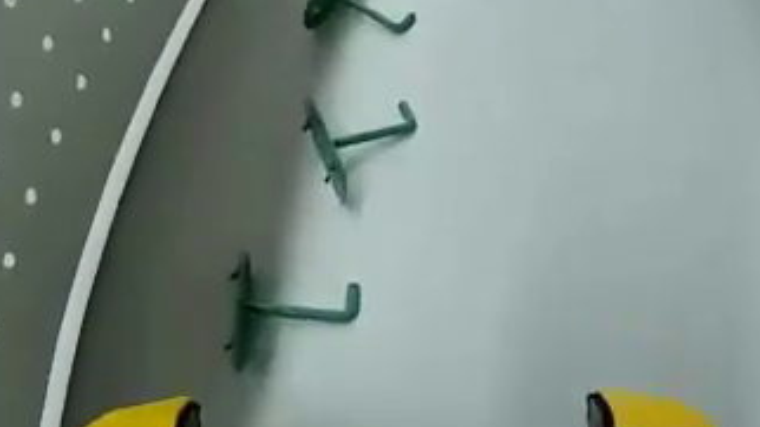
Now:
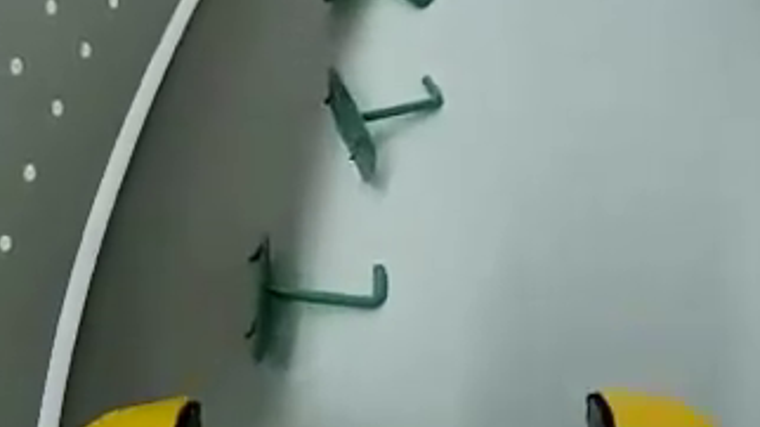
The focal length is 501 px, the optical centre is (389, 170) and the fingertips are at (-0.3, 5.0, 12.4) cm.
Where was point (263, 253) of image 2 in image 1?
[242, 271]
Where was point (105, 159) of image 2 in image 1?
[102, 182]
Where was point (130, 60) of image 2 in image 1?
[125, 90]
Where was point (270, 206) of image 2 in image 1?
[255, 225]
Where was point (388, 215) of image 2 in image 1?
[364, 235]
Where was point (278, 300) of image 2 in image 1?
[256, 315]
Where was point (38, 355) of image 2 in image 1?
[40, 363]
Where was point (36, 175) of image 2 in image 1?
[37, 199]
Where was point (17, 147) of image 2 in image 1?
[19, 173]
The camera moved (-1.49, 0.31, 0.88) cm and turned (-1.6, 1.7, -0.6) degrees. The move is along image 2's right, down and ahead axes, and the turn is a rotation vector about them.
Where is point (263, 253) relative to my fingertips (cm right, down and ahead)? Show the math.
In image 1: (242, 271)
Lens distortion: too large to triangulate
Estimated depth ≈ 16.3 cm
Right of the camera ≈ -4.3 cm
Down from the camera ≈ 2.8 cm
From the fingertips = (right, down, depth) − fingertips = (-4.3, 2.8, 16.3) − (-0.3, 5.0, 12.4) = (-4.0, -2.2, 3.9) cm
Is that point where the fingertips would close? no
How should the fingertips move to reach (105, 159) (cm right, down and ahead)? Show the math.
In image 1: (102, 182)
Lens distortion: too large to triangulate
Estimated depth ≈ 18.3 cm
Right of the camera ≈ -11.8 cm
Down from the camera ≈ -0.5 cm
From the fingertips = (right, down, depth) − fingertips = (-11.8, -0.5, 18.3) − (-0.3, 5.0, 12.4) = (-11.5, -5.5, 5.9) cm
Is that point where the fingertips would close? no
